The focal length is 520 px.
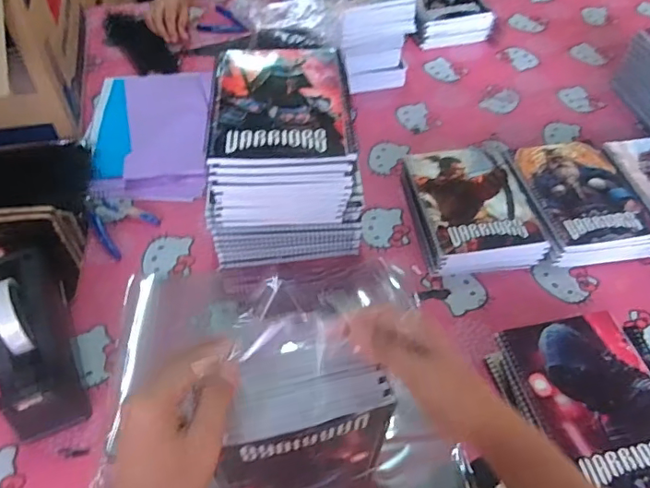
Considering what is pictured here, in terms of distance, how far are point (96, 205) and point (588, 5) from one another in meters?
1.184

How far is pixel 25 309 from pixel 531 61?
1.028 m

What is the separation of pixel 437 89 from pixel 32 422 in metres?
0.871

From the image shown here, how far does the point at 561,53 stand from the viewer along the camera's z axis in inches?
44.27

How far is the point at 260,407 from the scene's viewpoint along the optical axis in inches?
15.93

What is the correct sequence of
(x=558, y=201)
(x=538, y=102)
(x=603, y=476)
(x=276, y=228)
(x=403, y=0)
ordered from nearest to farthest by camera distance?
(x=603, y=476) → (x=276, y=228) → (x=558, y=201) → (x=403, y=0) → (x=538, y=102)

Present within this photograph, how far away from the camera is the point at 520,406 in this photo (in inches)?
23.22

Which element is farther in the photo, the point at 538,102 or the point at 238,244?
the point at 538,102

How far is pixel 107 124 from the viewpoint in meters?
0.925

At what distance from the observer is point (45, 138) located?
2.962 feet

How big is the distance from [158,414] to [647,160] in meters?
0.833

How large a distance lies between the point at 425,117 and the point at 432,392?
0.689m

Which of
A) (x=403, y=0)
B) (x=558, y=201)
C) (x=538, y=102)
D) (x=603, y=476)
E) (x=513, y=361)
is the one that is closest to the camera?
(x=603, y=476)

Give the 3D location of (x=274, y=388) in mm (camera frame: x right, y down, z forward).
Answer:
(-39, 112, 406)

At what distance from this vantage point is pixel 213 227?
0.685m

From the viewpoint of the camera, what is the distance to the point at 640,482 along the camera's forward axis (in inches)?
20.69

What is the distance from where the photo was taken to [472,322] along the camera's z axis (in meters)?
0.708

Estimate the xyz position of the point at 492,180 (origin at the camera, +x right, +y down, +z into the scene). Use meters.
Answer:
(0.252, -0.096, 0.789)

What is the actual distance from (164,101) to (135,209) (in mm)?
252

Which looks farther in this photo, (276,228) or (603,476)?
(276,228)

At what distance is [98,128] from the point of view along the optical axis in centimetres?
92.7

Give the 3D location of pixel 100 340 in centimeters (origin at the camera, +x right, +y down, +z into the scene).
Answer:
(-28.9, 12.4, 67.4)

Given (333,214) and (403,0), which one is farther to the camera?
(403,0)
